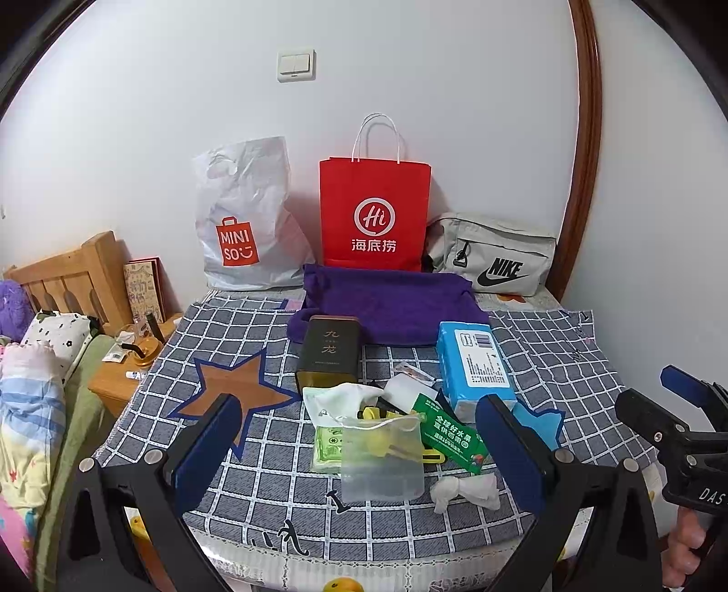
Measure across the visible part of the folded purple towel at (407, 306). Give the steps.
Physical span ~ 34.5 cm
Edge pixels: (302, 304), (480, 309)
Apparent span = sqrt((480 - 302)**2 + (309 - 304)**2) = 178 px
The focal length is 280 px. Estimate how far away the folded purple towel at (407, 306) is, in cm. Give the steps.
Distance = focal length * physical span / apparent span = 280 * 34.5 / 178 = 54.3 cm
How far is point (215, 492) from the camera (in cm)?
24.3
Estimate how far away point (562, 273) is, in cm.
71.7
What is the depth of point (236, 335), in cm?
47.6
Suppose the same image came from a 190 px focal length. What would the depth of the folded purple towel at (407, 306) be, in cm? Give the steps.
Distance = focal length * physical span / apparent span = 190 * 34.5 / 178 = 36.8 cm
